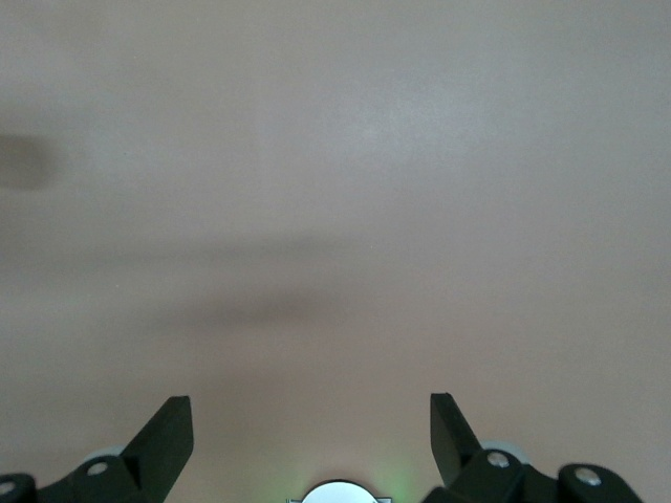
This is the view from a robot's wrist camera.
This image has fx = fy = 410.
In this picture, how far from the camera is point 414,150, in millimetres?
Its depth is about 603 millimetres.

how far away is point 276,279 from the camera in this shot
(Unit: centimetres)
64 centimetres, roughly.

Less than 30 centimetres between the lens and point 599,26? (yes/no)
no

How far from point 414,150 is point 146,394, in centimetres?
roughly 60 centimetres

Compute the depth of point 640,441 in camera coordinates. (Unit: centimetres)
Point 640,441 sits about 69 centimetres away.

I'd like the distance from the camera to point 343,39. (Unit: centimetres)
I'd say 57 centimetres.

